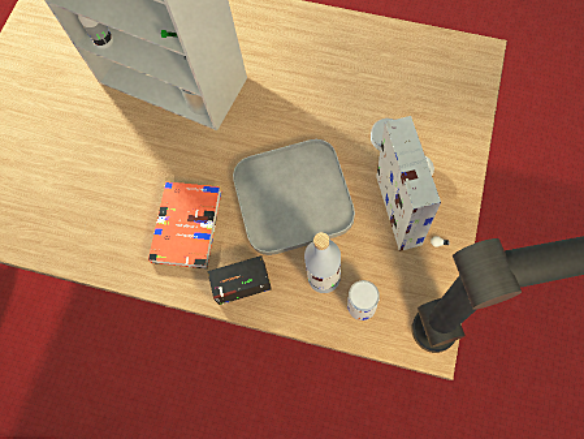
A string stretched from the spot at (301, 150) to the spot at (211, 216) would measure 0.28 metres.
Measured from the camera, the bottle @ (323, 263) is 1.29 metres away.
From the camera's viewpoint, the farther of the spot at (288, 167) and the box @ (406, 184) is the spot at (288, 167).
The photo places the tray @ (293, 196) at a depth of 1.57 metres.
The spot at (119, 278) is at a depth of 1.54 metres.
